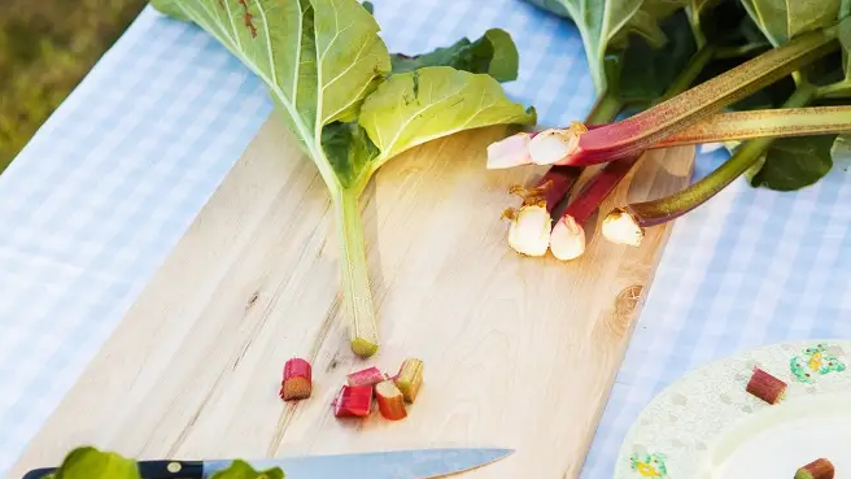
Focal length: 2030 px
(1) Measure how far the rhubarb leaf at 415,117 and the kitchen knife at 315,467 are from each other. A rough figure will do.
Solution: about 1 ft
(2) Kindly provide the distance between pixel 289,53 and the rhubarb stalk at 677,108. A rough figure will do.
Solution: about 1 ft
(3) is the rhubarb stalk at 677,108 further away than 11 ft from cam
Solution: nope
